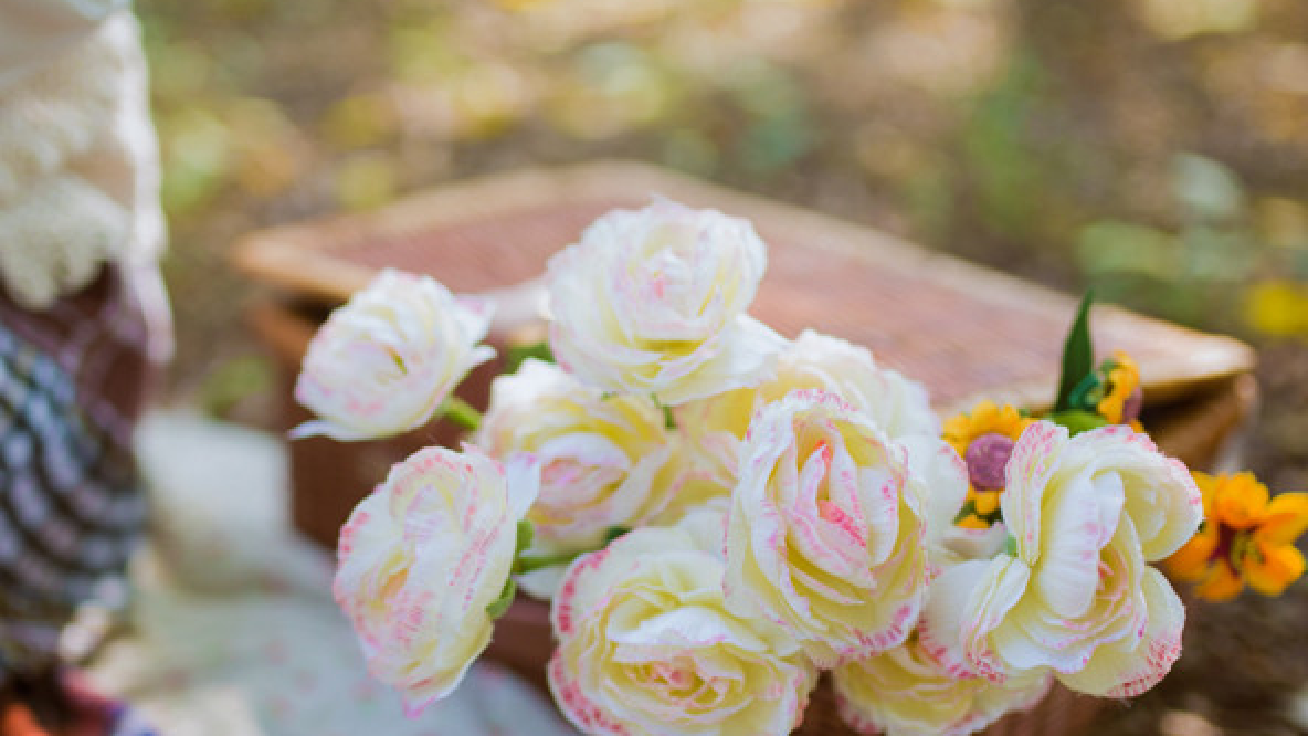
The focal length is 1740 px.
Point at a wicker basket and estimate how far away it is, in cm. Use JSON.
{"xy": [818, 288], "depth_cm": 78.8}
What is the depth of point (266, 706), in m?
0.79
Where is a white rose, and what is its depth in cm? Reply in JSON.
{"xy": [1074, 566], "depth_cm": 50.3}
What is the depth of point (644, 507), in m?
0.58
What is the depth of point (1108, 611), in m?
0.51
